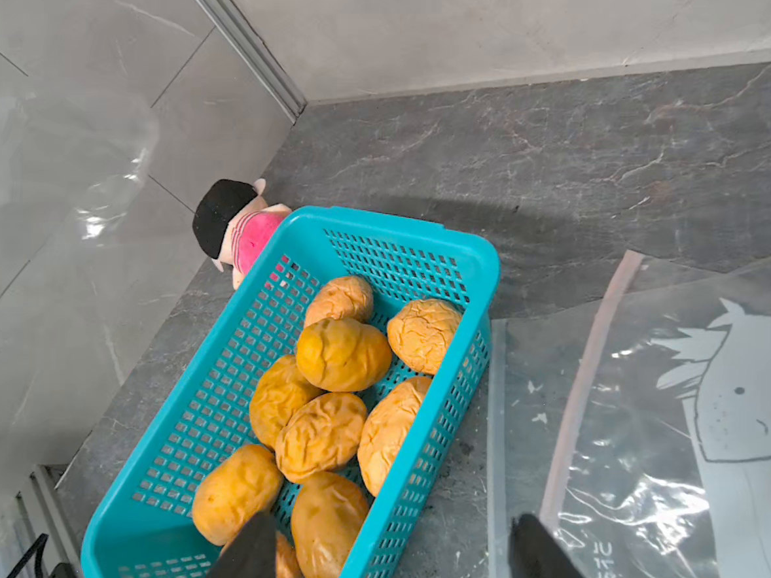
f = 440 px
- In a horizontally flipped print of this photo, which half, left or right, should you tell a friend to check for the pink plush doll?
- Right
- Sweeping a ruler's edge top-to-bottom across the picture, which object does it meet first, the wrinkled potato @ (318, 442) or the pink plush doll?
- The pink plush doll
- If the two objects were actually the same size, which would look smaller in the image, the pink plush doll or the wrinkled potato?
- The pink plush doll
